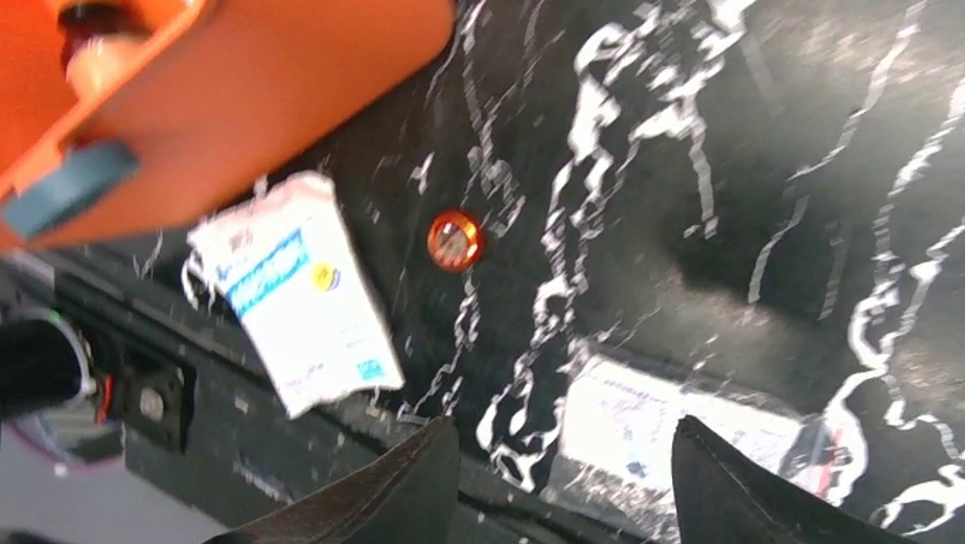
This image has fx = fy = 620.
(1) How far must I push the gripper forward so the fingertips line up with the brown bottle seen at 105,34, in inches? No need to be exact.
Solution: About 8 in.
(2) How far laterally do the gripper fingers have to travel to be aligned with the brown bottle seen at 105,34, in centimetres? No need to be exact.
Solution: Left: 21 cm.
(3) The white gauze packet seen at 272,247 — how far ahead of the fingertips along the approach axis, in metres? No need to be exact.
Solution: About 0.15 m.
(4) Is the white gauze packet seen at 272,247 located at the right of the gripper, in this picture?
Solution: No.
